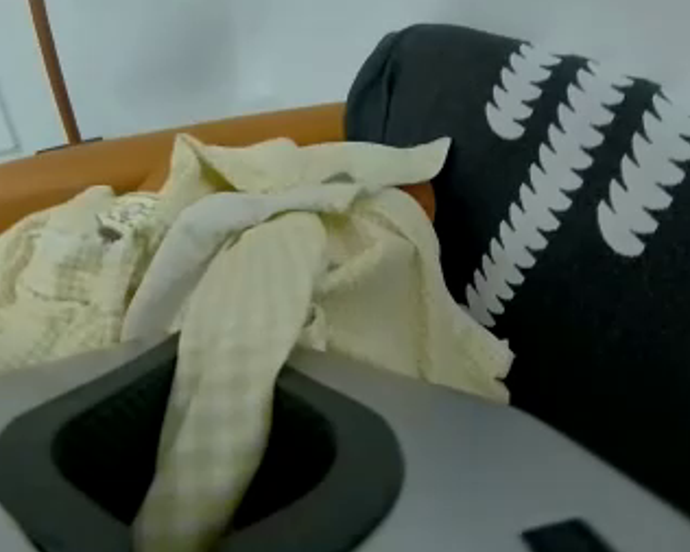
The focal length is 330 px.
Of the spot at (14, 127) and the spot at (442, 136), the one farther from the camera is the spot at (14, 127).
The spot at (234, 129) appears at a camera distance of thirty-five centimetres.
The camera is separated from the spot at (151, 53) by seventy-three centimetres.
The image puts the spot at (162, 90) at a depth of eighty-three centimetres.
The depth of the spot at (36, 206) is twenty-six centimetres.
